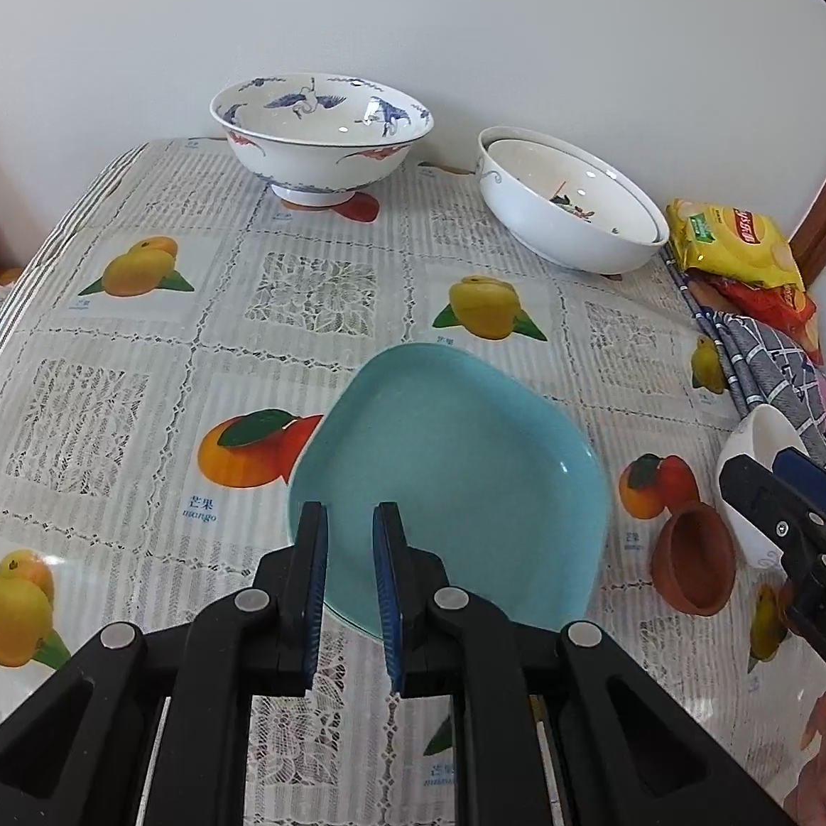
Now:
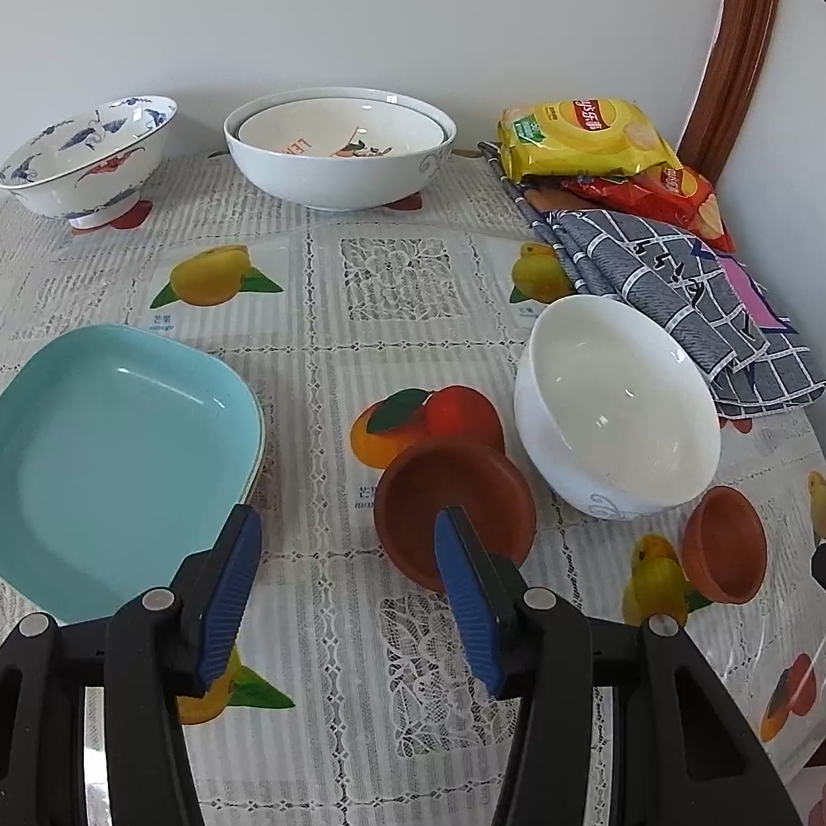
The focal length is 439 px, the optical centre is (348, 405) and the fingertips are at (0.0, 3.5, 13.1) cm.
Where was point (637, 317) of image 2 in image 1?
[787, 426]
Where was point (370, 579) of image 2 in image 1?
[634, 607]
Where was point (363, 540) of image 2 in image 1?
[630, 576]
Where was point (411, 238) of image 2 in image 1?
[631, 314]
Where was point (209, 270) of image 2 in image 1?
[485, 301]
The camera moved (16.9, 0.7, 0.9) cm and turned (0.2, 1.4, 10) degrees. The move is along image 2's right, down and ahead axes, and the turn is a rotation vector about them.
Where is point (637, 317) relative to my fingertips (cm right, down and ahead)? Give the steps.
Match in image 1: (787, 426)
Lens distortion: too large to triangulate
Estimated depth ≈ 20.9 cm
Right of the camera ≈ 16.6 cm
Down from the camera ≈ -5.1 cm
Offset = (right, down, depth) - fingertips = (16.6, -5.1, 20.9) - (0.0, 3.5, 13.1) = (16.6, -8.6, 7.8) cm
Would the fingertips close on that exact spot? no
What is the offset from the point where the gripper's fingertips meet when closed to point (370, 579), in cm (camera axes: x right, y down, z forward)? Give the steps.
Match in image 1: (634, 607)
Lens distortion: too large to triangulate
Estimated depth ≈ 18.8 cm
Right of the camera ≈ 1.0 cm
Down from the camera ≈ 7.9 cm
Offset = (right, down, depth) - fingertips = (1.0, 7.9, 18.8) - (0.0, 3.5, 13.1) = (1.0, 4.4, 5.7) cm
Would the fingertips close on that exact spot? no
